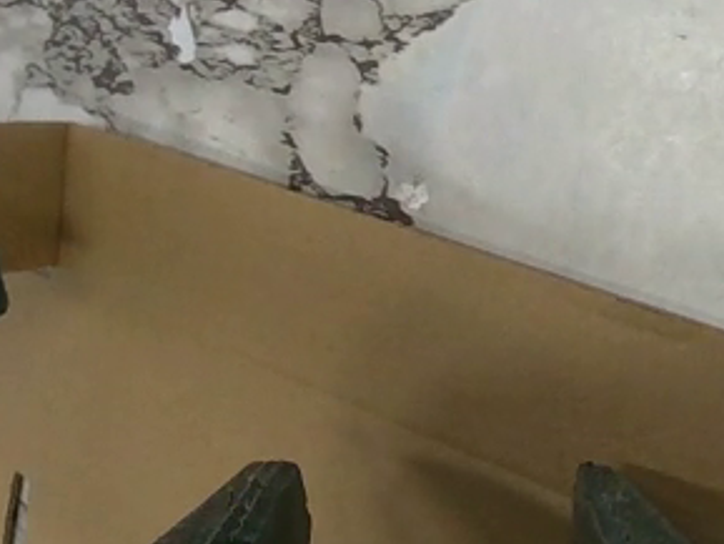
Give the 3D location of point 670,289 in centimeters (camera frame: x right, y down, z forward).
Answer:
(4.2, 0.2, 14.3)

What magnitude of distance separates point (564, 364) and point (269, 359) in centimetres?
5.4

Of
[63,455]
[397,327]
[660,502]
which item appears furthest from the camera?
[63,455]

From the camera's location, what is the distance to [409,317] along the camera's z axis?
0.543 feet

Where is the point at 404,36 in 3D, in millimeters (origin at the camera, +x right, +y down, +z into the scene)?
(7, -35, 168)

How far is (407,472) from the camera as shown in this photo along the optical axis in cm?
16.6

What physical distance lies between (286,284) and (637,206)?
0.061 m

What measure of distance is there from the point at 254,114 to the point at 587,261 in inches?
2.57

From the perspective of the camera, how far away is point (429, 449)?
0.164 metres

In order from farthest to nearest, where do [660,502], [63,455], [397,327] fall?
[63,455] > [397,327] > [660,502]

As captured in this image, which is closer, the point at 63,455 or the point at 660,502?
the point at 660,502

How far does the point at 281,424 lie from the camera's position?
0.181m

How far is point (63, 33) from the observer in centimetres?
21.2

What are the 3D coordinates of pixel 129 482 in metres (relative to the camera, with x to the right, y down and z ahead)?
(-0.042, 0.039, 0.203)

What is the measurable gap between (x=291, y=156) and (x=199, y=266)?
2.6 centimetres

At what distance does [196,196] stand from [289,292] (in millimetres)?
26

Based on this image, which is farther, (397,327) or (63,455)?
(63,455)

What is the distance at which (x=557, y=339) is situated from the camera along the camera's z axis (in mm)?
151

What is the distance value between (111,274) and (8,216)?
0.020m

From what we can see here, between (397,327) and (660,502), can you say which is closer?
(660,502)

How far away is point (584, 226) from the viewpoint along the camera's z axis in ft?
0.494

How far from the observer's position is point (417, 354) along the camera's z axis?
16.5cm

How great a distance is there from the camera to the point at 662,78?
0.144 m
